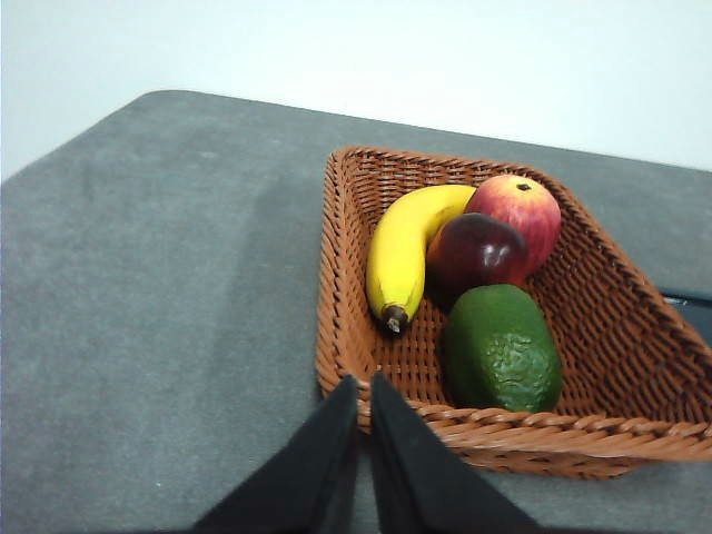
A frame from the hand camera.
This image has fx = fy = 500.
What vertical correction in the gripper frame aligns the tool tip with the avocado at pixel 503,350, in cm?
down by 5.1 cm
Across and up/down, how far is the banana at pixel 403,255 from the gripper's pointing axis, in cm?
right by 2.3 cm and down by 3.1 cm
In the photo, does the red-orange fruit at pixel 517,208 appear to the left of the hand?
no
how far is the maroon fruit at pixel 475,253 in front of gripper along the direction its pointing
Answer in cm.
~18.6 cm
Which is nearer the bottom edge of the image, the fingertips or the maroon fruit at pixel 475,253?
the fingertips
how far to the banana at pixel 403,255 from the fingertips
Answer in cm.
~19.4 cm
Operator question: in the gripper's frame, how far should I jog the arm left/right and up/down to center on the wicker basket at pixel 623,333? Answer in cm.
right by 14.9 cm and down by 6.7 cm
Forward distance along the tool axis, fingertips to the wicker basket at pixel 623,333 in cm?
~15.7 cm
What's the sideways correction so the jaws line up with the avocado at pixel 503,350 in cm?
right by 6.5 cm
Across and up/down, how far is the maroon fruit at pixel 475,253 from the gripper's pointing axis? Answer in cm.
right by 6.7 cm and down by 2.8 cm
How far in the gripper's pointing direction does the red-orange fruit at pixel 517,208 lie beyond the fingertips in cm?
~23.2 cm
